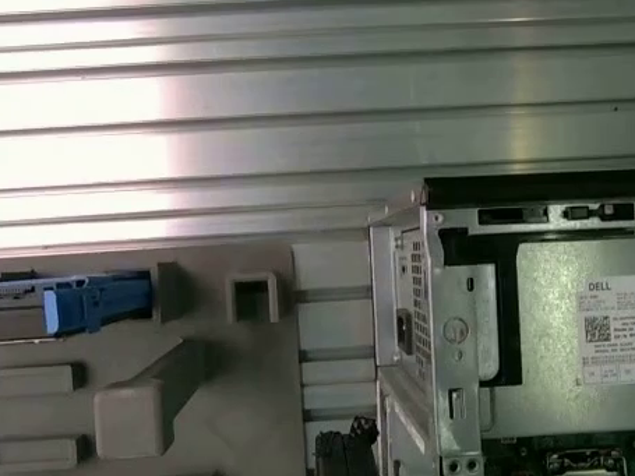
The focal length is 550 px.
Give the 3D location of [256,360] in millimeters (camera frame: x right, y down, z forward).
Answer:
(-40, 81, 362)

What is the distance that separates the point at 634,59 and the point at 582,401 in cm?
27.9

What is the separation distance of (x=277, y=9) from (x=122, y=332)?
24.0 cm

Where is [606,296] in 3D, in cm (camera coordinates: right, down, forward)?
(11.3, 2.3, 21.7)

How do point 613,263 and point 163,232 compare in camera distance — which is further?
point 163,232

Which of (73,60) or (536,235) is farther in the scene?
(73,60)

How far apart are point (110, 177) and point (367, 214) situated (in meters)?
0.174

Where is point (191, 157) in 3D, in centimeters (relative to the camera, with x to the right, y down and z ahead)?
(-8.5, -5.4, 37.0)

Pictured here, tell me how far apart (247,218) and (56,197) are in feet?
0.424

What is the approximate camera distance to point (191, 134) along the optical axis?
1.217ft

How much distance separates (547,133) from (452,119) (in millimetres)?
67

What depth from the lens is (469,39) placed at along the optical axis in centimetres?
38.0

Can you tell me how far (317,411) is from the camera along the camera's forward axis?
0.368 m

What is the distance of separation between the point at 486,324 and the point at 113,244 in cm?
25.9

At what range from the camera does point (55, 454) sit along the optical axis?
1.128 feet

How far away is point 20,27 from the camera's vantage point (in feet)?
1.210

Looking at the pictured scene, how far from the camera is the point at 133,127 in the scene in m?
0.370

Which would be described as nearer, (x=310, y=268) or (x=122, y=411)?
(x=122, y=411)

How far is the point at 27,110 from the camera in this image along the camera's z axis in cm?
36.8

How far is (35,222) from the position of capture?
36.6 cm

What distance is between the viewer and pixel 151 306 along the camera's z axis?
0.325 meters
